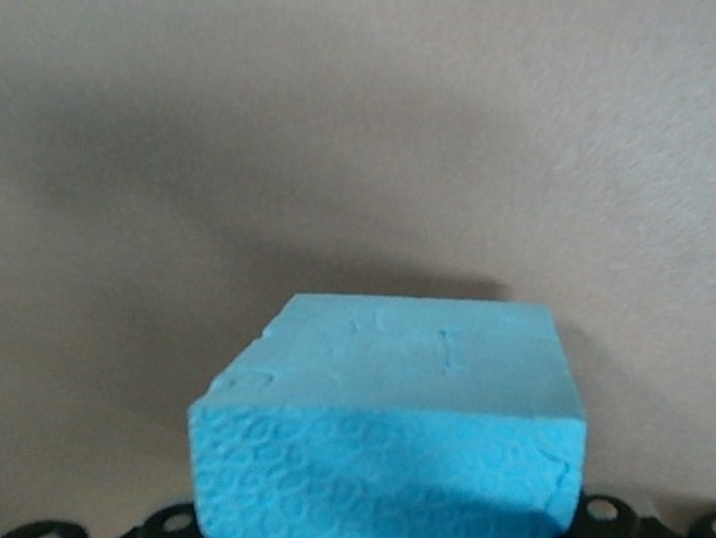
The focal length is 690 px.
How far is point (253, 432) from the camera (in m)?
0.101
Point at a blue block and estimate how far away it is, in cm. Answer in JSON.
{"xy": [387, 449], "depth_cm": 10.2}
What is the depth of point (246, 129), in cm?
17.7
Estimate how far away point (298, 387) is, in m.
0.108
